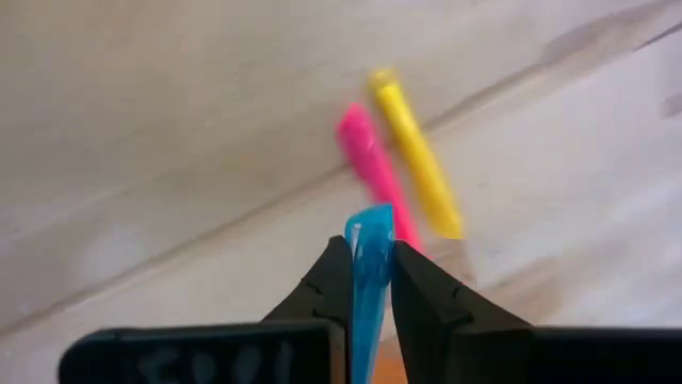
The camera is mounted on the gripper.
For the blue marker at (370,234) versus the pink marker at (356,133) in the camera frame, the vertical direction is down.
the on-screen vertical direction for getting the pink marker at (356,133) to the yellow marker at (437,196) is down
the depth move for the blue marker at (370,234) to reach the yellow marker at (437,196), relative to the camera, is farther
